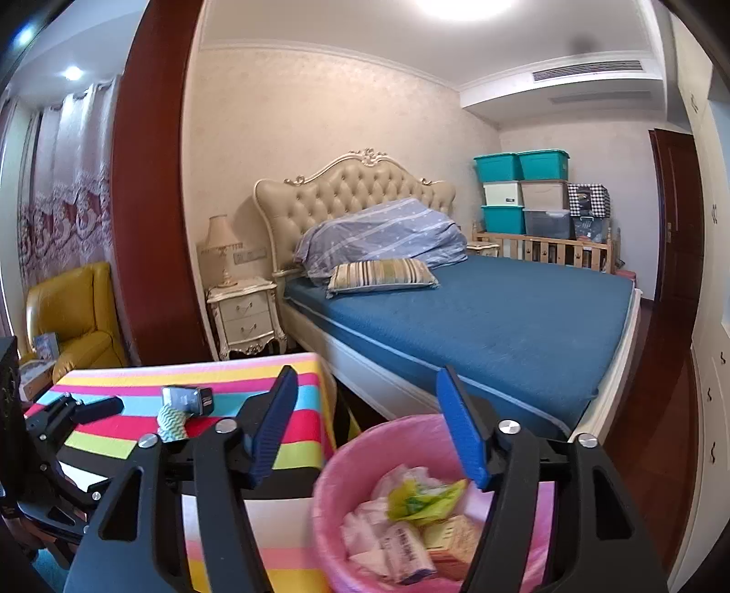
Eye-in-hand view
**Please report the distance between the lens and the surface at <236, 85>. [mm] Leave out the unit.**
1590

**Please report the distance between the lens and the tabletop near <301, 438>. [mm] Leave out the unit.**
317

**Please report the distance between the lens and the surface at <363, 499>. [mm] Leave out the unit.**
262

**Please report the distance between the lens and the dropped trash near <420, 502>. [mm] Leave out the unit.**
233

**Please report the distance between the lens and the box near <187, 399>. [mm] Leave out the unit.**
339

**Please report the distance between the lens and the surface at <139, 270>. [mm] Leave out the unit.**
673

